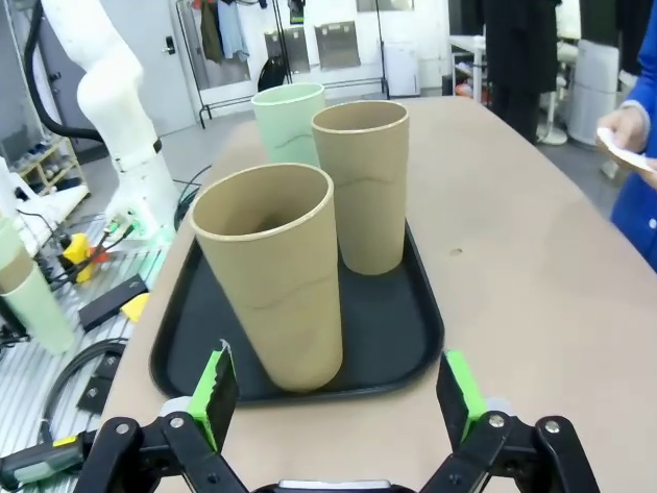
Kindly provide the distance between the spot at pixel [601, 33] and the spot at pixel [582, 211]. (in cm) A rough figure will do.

I get 295 cm.

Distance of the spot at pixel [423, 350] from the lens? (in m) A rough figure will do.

The spot at pixel [423, 350] sits about 0.30 m away.

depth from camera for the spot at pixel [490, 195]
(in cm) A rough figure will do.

Around 48 cm.

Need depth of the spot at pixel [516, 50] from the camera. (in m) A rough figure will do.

That's 1.69 m.

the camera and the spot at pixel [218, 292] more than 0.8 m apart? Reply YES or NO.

NO

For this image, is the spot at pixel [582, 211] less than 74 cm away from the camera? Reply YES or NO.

YES

